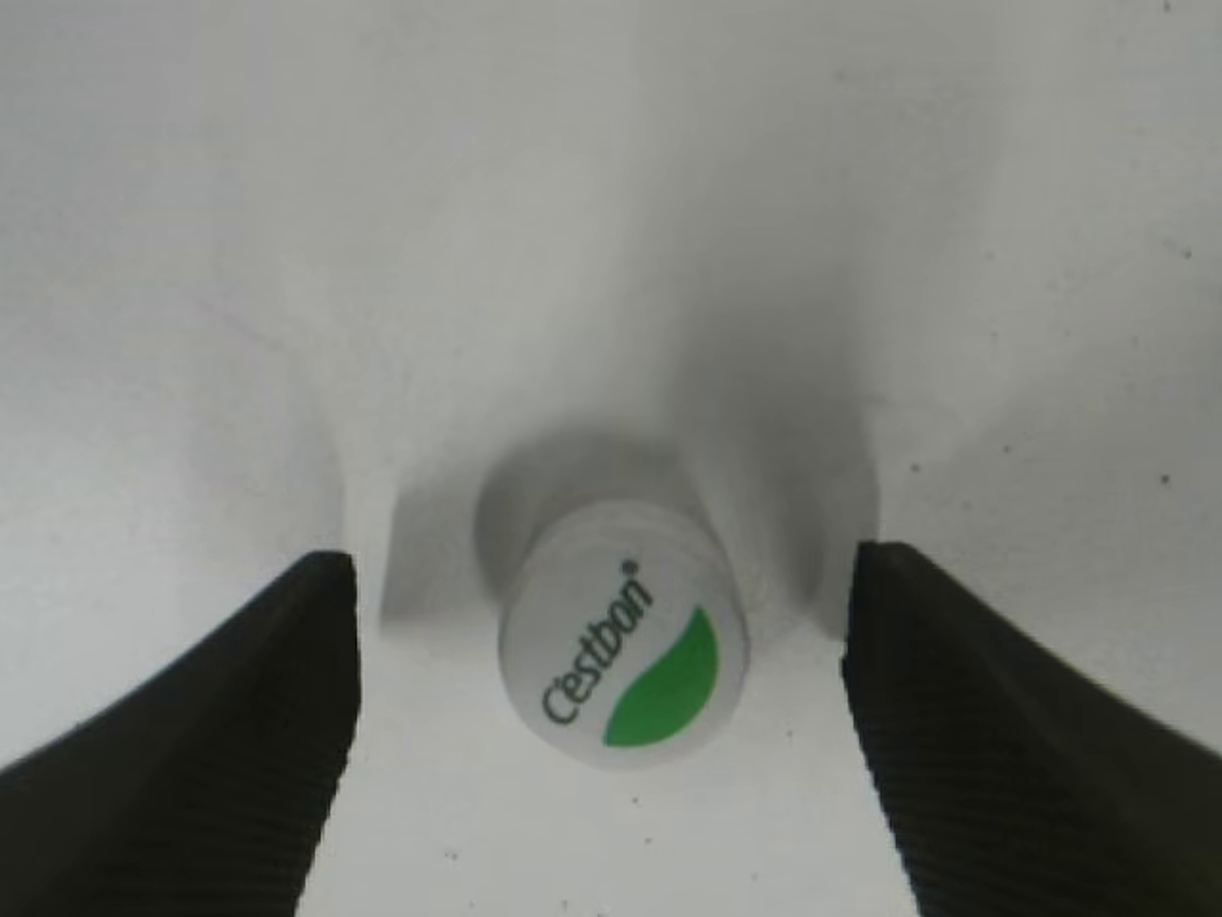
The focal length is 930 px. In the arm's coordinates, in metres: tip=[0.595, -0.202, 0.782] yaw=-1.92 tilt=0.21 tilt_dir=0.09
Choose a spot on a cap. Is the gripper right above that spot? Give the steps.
Cap: pixel (623, 648)
Spot straight below the gripper: (606, 620)
Gap right in the image ≈ 0.002 m
Gap up in the image ≈ 0.003 m
Image right, in the arm's axes = (cos(yaw), sin(yaw)) = (cos(-1.92), sin(-1.92)) = (-0.342, -0.940)
Image up, in the arm's axes = (-sin(yaw), cos(yaw)) = (0.940, -0.342)
Move = gap right × image right + gap up × image up = 0.002 × (-0.342, -0.940) + 0.003 × (0.940, -0.342) = (0.002, -0.003) m
New position = tip + move = (0.595, -0.202) + (0.002, -0.003) = (0.597, -0.205) m
Distance to move = √(0.002² + (-0.003)²) = 0.004 m
Lined up (within 0.02 m)? 0.004 < 0.02, so yes
